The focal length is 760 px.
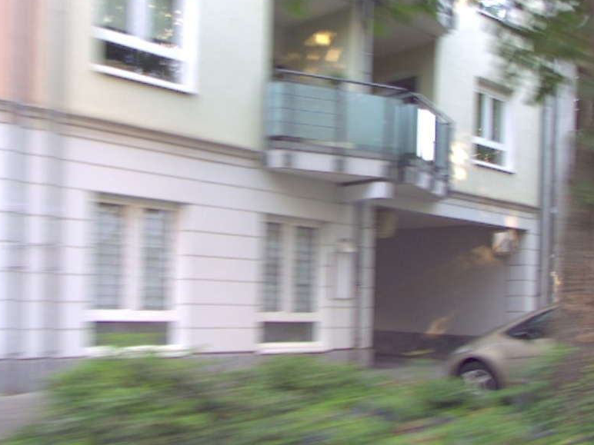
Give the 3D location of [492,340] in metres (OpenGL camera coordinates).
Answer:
(2.41, -1.42, -9.68)

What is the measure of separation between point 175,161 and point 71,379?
16.5ft

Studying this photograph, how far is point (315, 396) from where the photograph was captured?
5741mm

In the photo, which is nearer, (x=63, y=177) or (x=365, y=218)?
(x=63, y=177)

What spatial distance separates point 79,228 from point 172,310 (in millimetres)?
1787

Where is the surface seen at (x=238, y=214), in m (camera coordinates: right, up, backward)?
(-0.84, 0.10, -10.81)

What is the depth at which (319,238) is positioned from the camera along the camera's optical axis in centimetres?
1226

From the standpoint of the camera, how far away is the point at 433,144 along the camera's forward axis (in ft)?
42.5

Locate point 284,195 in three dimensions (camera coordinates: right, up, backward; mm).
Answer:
(-205, 374, -11443)

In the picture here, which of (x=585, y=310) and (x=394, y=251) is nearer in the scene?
(x=585, y=310)

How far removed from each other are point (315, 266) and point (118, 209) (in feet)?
12.2

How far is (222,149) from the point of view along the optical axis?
1064 cm

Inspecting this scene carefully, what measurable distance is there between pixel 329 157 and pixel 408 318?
320 inches

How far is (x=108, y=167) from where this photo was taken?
9343mm

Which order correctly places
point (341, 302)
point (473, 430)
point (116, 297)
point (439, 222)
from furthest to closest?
point (439, 222), point (341, 302), point (116, 297), point (473, 430)

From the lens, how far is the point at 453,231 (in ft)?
58.6

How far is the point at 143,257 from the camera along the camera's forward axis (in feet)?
32.6

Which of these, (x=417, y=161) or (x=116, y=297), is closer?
(x=116, y=297)

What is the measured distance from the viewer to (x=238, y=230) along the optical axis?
10808mm

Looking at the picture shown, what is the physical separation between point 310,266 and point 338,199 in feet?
3.65

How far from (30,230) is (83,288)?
94 centimetres

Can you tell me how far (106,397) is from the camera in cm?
505

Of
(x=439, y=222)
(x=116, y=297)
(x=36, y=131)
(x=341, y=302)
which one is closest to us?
(x=36, y=131)
